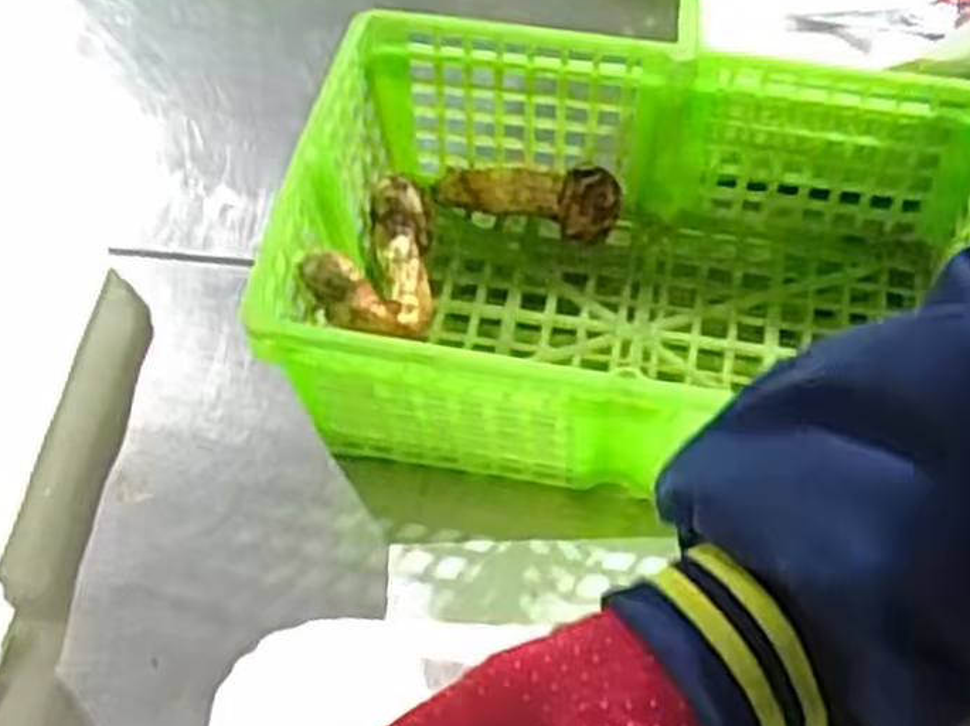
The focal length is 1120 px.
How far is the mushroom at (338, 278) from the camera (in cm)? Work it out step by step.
Edge pixels: (384, 177), (384, 336)
Actual span ≈ 8.1 cm
Apparent span = 336 − 177 = 159 px
Depth = focal length × actual span / apparent span = 1120 × 8.1 / 159 = 57.1 cm
